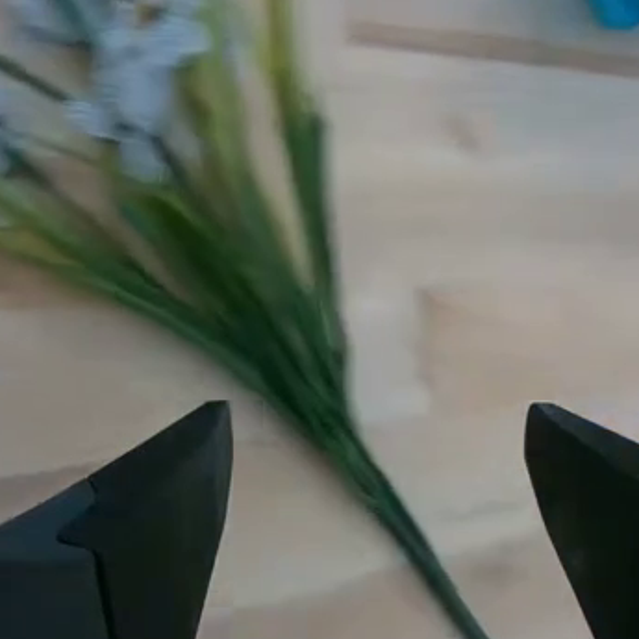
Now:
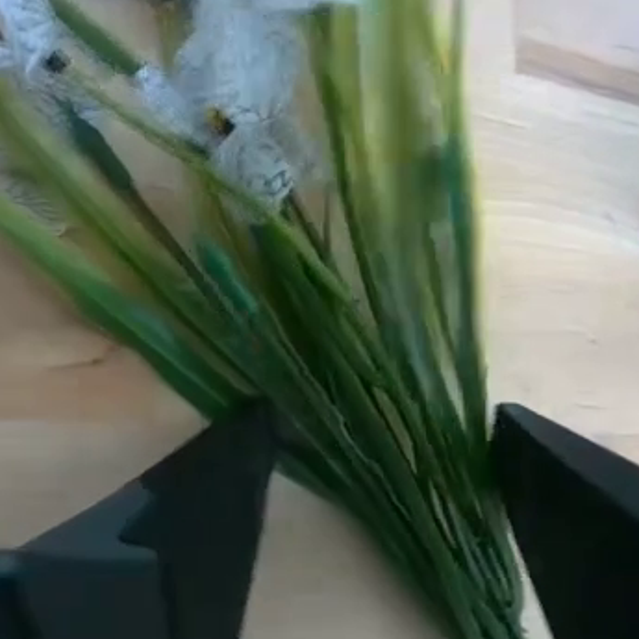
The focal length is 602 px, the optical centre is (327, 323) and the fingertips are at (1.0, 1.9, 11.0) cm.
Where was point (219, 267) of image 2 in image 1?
[140, 218]
